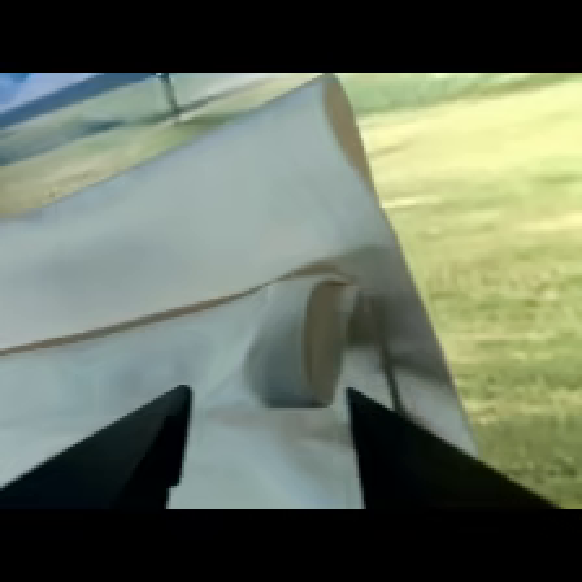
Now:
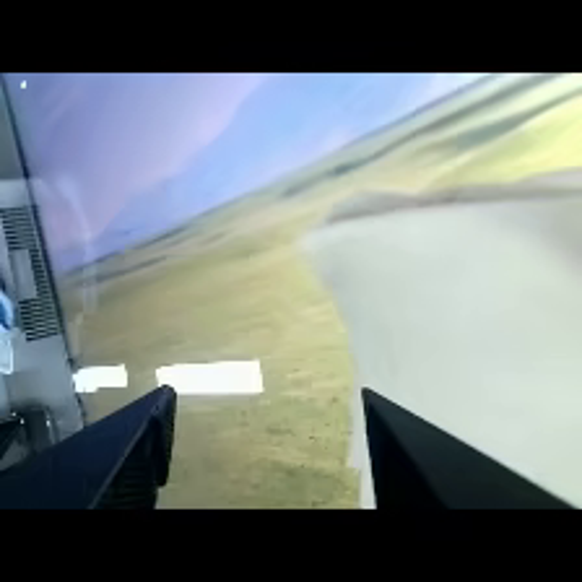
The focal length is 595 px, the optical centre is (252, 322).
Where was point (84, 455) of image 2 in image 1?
on the gripper
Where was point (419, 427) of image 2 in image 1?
on the gripper
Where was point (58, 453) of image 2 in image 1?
on the gripper
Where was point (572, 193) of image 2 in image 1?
out of view
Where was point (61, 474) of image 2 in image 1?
on the gripper
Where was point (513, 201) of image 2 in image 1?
out of view
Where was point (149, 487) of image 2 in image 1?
on the gripper
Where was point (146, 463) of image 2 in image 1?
on the gripper
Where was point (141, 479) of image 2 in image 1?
on the gripper
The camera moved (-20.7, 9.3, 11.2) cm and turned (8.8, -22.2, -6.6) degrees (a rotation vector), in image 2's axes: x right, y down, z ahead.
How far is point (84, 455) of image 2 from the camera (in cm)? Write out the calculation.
Match in image 1: it moves with the camera, so can't triangulate
Estimated depth ≈ 11.4 cm
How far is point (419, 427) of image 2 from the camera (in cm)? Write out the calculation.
Match in image 1: it moves with the camera, so can't triangulate
Estimated depth ≈ 13.5 cm
